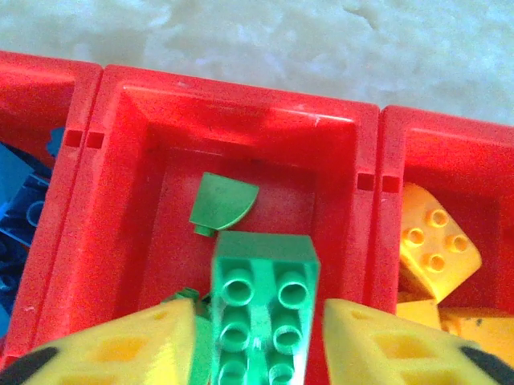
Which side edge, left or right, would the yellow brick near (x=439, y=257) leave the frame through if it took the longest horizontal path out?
Left.
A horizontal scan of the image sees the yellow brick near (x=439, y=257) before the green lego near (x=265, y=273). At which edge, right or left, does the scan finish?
Left.
